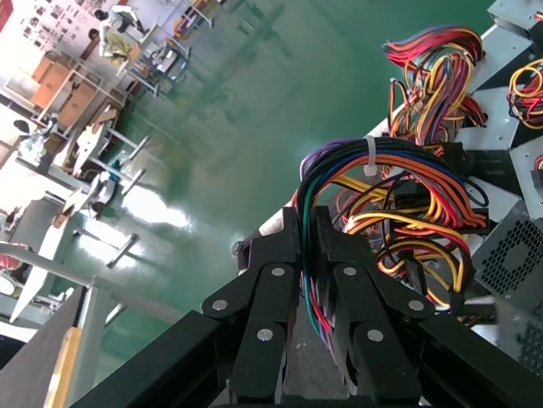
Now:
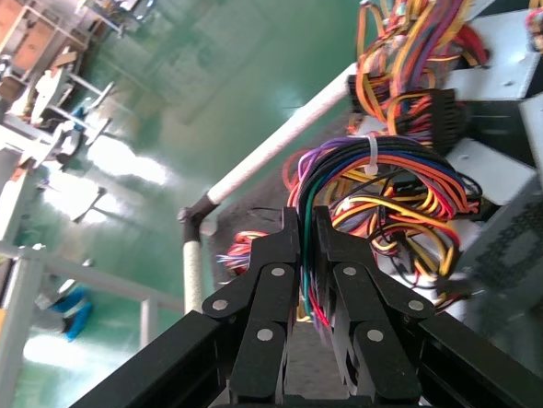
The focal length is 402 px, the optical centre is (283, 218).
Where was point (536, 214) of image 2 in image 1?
[525, 229]
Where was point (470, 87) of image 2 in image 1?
[474, 141]
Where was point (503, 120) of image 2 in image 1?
[498, 163]
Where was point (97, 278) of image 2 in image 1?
[150, 308]
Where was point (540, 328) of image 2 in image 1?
[541, 325]
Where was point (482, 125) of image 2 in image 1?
[485, 168]
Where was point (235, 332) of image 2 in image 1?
on the gripper
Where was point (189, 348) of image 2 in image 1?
on the gripper
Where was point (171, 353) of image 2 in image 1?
on the gripper
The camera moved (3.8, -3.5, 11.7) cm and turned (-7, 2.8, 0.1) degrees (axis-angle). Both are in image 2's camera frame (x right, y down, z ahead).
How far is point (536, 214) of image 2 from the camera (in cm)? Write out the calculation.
Same point in image 1: (525, 229)
Lens distortion: small
Corrected for the turn = (525, 229) rotated by (7, -2.8, -0.1) degrees = (500, 180)
Shift in x = 500 - 536 = -36 px
Pixels from centre = 500 - 283 = 217 px
Depth = (focal length * move right - pixels from centre * move ahead) / shift = (402 * 3.8 - 217 * 11.7) / (-36) = (1527.6 - 2538.9) / (-36) = -1011.3 / (-36) = 28.1 cm
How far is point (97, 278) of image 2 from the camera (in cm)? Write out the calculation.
Same point in image 1: (150, 308)
Lens distortion: small
Corrected for the turn = (150, 308) rotated by (7, -2.8, -0.1) degrees = (131, 259)
Shift in x = 131 - 97 = 34 px
Pixels from centre = 131 - 283 = -152 px
Depth = (focal length * move right - pixels from centre * move ahead) / shift = (402 * 3.8 - (-152) * 11.7) / 34 = (1527.6 - (-1778.4)) / 34 = 3306 / 34 = 97.2 cm
